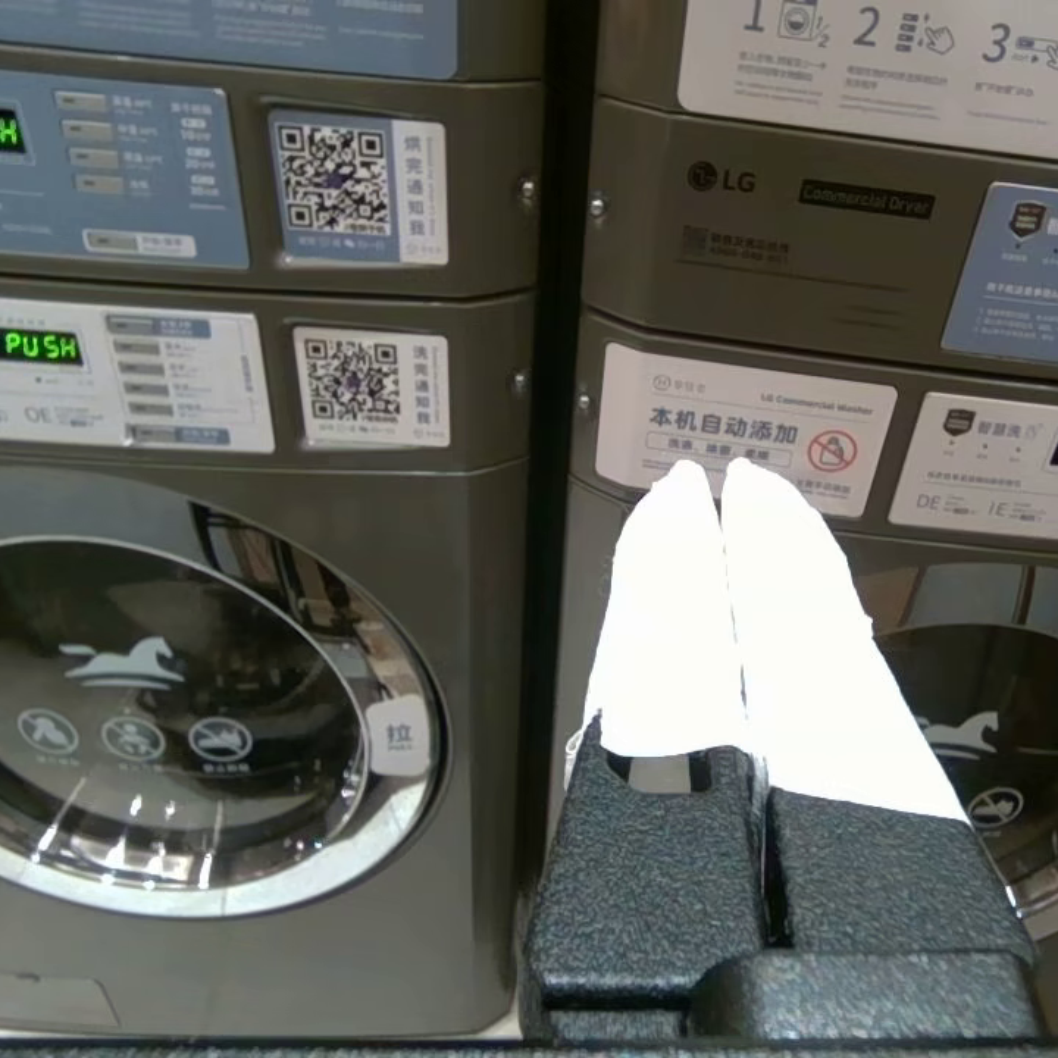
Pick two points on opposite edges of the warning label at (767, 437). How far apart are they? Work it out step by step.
Physical size ≈ 19.5 cm
Endpoints: (595, 410), (881, 456)
Size in pixels = √((881 - 595)² + (456 - 410)²) = 290 px
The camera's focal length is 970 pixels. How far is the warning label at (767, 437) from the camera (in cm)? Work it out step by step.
Depth = focal length × physical size / size in pixels = 970 × 19.5 / 290 = 65.2 cm
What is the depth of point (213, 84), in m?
0.52
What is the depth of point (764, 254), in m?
0.57
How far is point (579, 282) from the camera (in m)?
0.65
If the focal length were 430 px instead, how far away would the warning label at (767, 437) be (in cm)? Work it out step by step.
Depth = focal length × physical size / size in pixels = 430 × 19.5 / 290 = 28.9 cm
